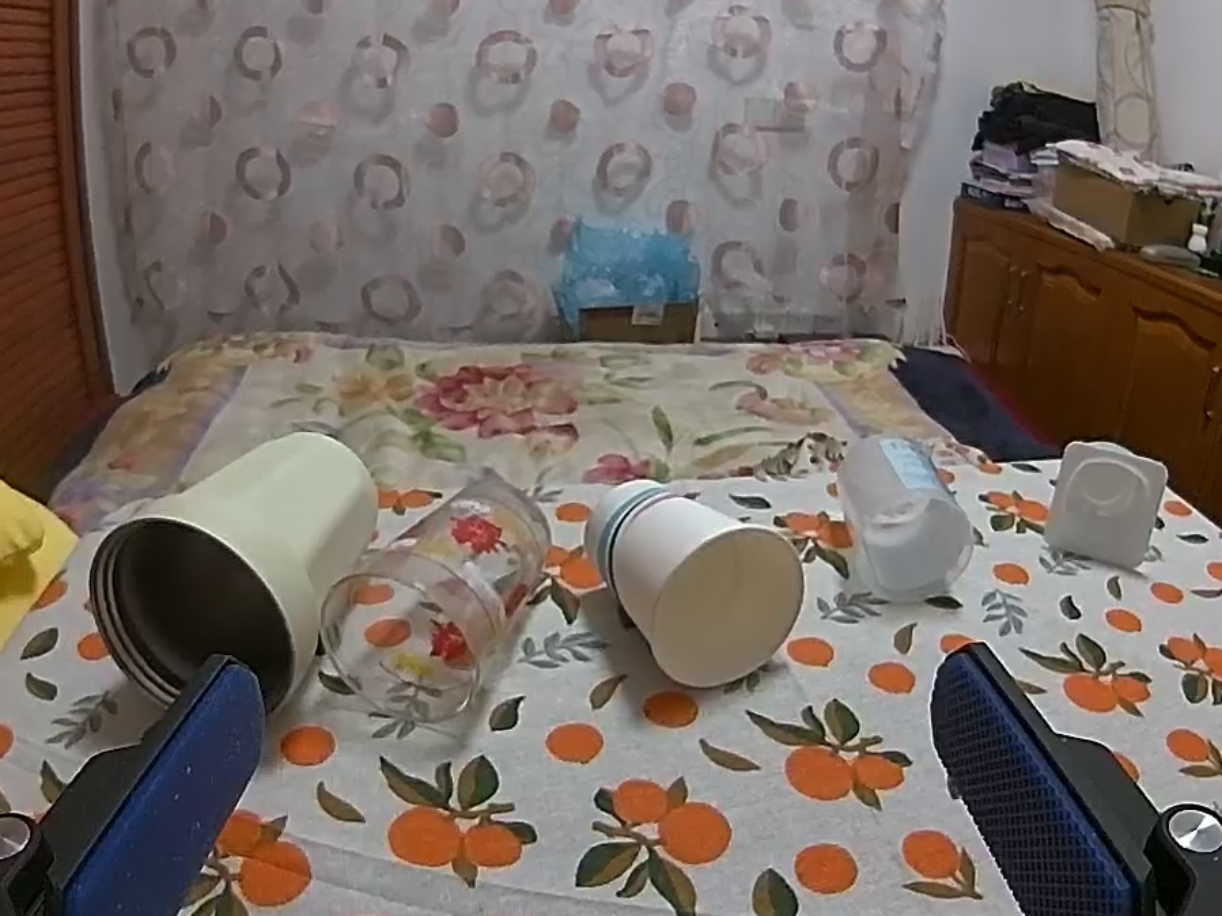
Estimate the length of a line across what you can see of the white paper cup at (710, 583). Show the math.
Physical span ≈ 9.4 cm
Opposite edges: (643, 481), (762, 662)
Span in the image = √((762 − 643)² + (662 − 481)²) = 217 px
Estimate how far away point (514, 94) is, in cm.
208.2
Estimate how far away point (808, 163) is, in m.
2.19
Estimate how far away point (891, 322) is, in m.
2.36
